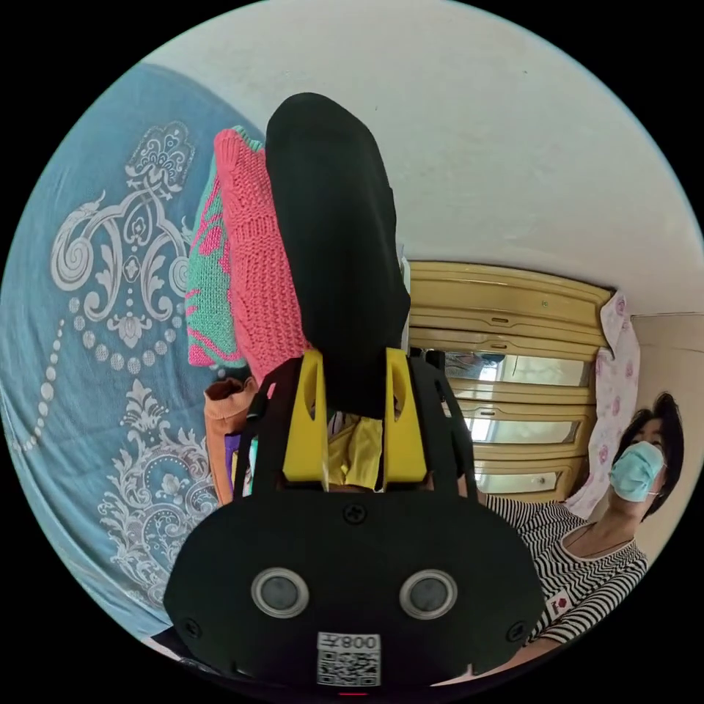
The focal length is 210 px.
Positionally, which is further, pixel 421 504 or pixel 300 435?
pixel 300 435

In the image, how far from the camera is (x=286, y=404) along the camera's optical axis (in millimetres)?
86

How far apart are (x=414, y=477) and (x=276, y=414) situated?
60 mm

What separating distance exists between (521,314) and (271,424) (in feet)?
4.062

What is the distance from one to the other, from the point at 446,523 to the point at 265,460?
0.063 metres

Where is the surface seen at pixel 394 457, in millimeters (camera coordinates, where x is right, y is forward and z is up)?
(15, 67, -35)

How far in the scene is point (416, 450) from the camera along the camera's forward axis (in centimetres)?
6.9

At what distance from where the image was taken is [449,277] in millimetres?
942

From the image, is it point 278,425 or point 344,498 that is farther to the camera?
point 278,425

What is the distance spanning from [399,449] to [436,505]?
0.082 feet

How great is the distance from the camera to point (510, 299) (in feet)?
2.835

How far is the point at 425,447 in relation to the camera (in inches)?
2.76

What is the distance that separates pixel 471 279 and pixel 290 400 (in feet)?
3.677

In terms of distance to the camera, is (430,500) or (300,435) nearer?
(430,500)

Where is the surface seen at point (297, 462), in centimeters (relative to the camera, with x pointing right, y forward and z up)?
(-2.0, 6.5, -3.7)

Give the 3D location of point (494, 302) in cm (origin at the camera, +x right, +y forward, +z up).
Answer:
(73.2, 89.3, 28.3)

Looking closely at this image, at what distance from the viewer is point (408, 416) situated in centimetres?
8.1

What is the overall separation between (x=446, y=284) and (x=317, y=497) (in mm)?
1105

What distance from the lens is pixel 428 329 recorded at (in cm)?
101.2

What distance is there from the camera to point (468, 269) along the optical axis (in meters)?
0.906

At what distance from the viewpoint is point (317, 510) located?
0.047 metres
